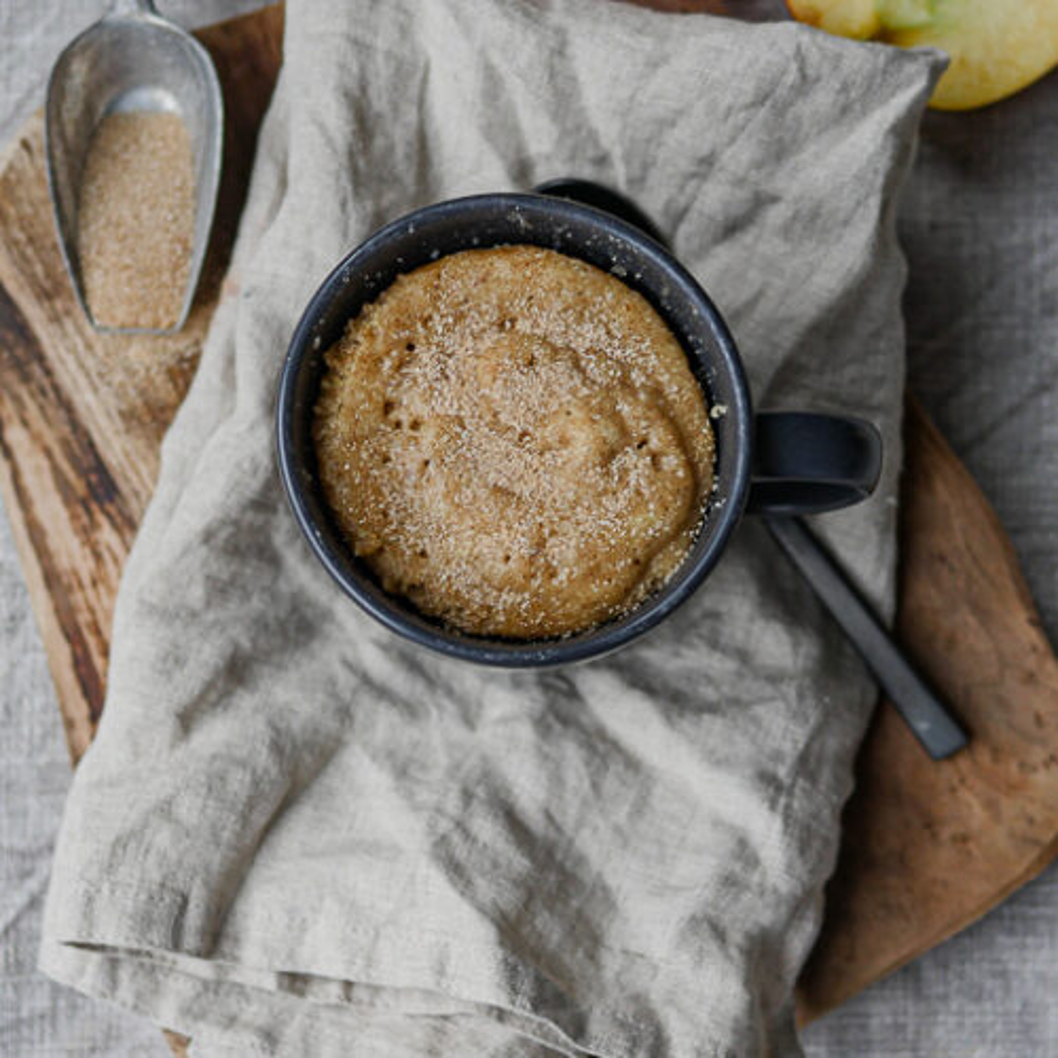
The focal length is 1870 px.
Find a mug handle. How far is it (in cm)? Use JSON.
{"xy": [811, 462], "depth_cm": 37.3}
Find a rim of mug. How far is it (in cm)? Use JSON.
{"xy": [436, 629], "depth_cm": 37.9}
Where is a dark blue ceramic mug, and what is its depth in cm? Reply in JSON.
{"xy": [714, 362], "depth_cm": 38.3}
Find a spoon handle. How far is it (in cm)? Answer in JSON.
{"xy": [870, 640], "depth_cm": 44.3}
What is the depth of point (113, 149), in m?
0.474
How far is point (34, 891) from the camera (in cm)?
49.1
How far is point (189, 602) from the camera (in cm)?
42.5
